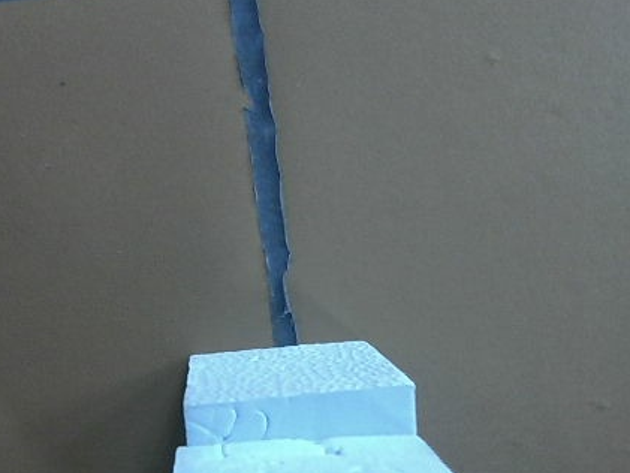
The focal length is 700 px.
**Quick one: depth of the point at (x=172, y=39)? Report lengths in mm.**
roughly 224 millimeters

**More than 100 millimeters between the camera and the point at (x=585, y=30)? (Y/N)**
Y

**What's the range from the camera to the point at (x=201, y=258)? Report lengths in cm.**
roughly 22.7 centimeters

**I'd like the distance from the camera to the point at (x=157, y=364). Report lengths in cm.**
roughly 22.6 centimeters

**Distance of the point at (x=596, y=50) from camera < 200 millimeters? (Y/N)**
N

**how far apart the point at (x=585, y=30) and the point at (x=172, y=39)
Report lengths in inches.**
roughly 5.4 inches

